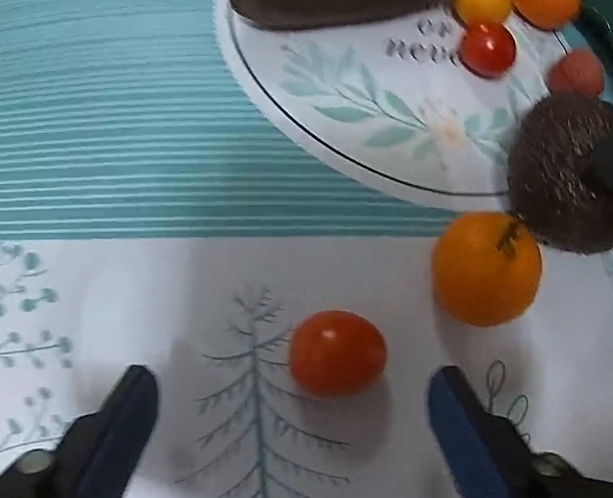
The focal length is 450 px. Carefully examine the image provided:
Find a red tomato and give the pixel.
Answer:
[337, 352]

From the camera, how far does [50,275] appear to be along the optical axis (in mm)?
137

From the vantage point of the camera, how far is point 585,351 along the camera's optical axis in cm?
16.1

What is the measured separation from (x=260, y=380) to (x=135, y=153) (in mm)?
93

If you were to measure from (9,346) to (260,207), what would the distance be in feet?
0.338

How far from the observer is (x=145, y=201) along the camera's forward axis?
5.92 inches

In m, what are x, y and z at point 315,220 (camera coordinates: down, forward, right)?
(-0.010, 0.158, 0.003)

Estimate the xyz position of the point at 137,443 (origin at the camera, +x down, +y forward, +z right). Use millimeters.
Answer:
(46, 93, -39)

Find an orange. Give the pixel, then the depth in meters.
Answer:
(485, 267), 0.130 meters

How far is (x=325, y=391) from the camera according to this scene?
12.5 cm

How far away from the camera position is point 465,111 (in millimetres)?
185

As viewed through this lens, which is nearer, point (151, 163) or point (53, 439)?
point (53, 439)

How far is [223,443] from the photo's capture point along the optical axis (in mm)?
132

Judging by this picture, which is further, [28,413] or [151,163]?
[151,163]

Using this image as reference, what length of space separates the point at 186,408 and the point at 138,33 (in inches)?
6.10

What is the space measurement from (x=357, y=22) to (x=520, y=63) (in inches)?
3.56

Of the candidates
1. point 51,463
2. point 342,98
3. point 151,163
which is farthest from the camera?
point 342,98

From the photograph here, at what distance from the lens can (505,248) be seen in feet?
0.422

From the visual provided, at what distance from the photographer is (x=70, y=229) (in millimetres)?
143
